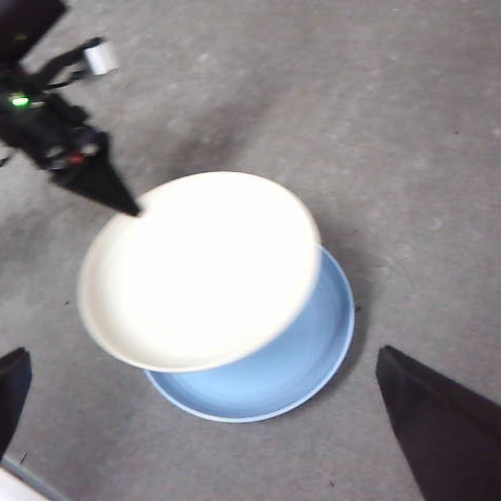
[request] distance from fingertips to the blue plate at (261, 386) in mm? Roughly is fine. Don't use digits.
[reply] two hundred ninety-nine millimetres
[request] What's the fingertip-to-target distance if the target is the white plate at (193, 282) in mm? Roughly is fine. Don't use digits.
[reply] two hundred sixty-nine millimetres
